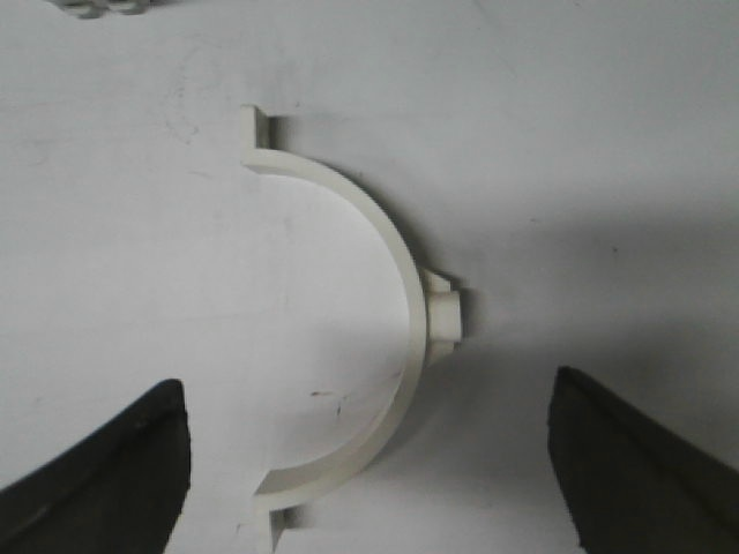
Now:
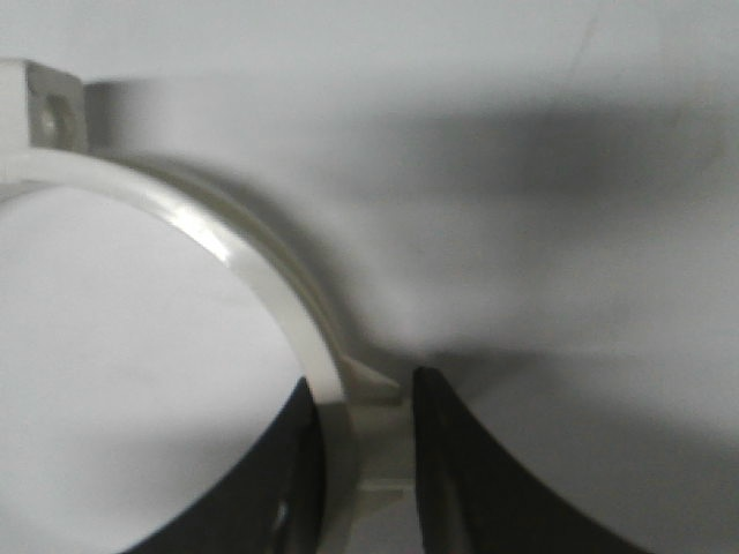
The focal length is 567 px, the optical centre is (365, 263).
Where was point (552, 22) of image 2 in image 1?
out of view
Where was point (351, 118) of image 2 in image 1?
out of view
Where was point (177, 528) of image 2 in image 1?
on the gripper
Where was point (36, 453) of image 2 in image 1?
out of view
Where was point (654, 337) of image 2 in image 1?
out of view
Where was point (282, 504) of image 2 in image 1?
on the gripper
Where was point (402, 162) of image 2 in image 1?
out of view
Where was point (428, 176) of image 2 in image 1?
out of view
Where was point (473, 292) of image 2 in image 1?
out of view
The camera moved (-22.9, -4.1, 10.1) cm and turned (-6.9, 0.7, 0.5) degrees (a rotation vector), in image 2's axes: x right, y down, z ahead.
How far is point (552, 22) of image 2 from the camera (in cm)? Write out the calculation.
Match in image 1: out of view, so can't triangulate
Depth by eye ≈ 11.5 cm
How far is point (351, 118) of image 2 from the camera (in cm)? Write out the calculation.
Match in image 1: out of view, so can't triangulate
Depth by eye ≈ 12.0 cm
